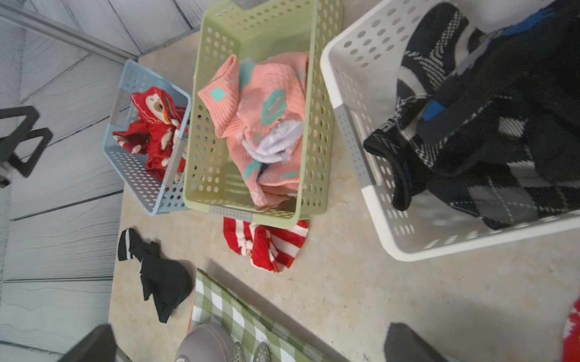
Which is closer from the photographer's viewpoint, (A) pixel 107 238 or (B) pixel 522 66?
(B) pixel 522 66

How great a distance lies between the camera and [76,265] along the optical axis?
659 mm

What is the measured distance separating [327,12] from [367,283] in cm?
29.6

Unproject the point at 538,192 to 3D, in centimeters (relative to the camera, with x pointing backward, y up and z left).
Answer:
(-22.1, -0.6, -17.1)

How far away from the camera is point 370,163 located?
0.27 m

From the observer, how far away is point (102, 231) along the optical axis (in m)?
0.70

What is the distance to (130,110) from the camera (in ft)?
1.95

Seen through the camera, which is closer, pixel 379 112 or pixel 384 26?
pixel 384 26

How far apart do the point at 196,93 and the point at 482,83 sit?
34.7cm

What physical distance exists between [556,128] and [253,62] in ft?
1.00

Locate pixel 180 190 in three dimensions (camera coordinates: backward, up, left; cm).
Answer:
(-47.5, -1.7, 19.8)

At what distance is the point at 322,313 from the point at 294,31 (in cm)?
36.9

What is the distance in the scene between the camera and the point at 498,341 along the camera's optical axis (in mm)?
273

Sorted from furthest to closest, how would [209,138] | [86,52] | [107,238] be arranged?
[107,238], [86,52], [209,138]

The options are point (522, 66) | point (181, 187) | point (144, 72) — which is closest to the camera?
point (522, 66)

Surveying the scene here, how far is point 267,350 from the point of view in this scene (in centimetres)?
39.1

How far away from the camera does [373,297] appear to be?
0.33 m

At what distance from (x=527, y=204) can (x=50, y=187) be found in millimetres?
834

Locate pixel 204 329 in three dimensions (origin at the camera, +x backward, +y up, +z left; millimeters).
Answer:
(-436, -222, 139)

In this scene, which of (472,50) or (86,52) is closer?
(472,50)

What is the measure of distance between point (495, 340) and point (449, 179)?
139 millimetres

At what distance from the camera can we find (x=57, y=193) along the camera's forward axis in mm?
611

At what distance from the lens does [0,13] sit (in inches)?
19.02
